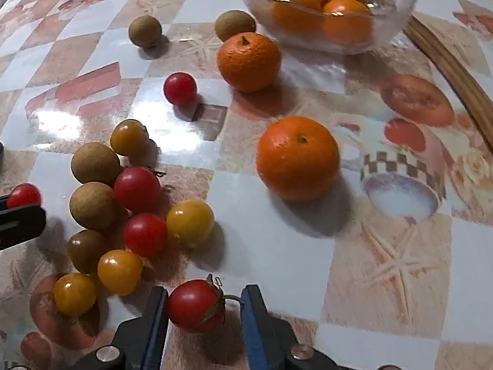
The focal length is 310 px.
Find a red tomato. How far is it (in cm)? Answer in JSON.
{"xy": [145, 235], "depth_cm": 13.5}
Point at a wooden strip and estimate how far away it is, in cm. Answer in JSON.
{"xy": [421, 34], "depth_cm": 14.5}
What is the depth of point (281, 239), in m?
0.138
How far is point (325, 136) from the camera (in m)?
0.118
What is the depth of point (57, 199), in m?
0.175
